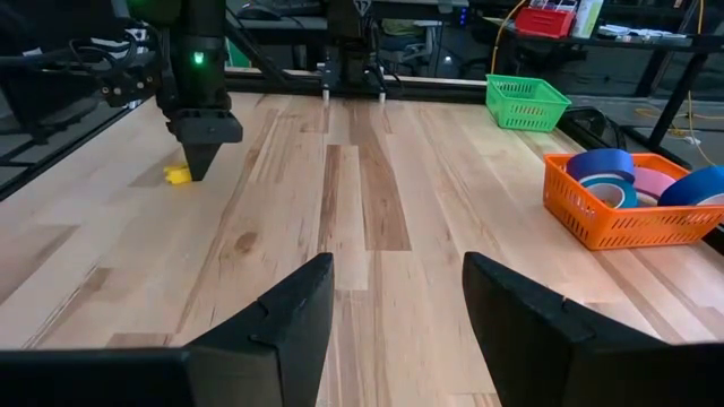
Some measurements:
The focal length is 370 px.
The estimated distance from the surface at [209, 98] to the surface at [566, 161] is 38.8 cm.
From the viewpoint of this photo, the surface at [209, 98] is 36.5 cm away.
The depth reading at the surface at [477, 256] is 10.2 cm.
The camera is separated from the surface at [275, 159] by 47.6 cm.
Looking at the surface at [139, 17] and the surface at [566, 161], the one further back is the surface at [566, 161].
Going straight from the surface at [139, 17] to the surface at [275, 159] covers 22.1 cm.
